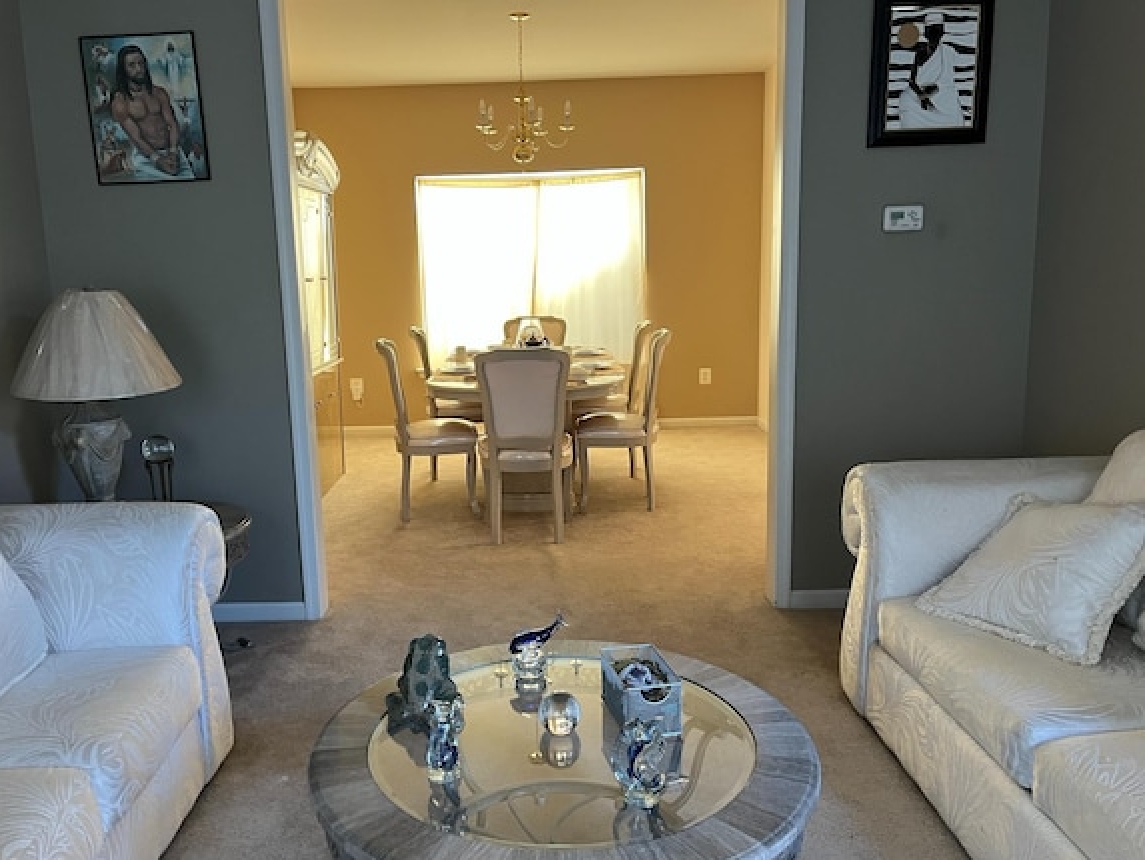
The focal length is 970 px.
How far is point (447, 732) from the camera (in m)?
1.703
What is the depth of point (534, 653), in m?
2.023
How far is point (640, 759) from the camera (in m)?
1.587
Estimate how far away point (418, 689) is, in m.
1.870
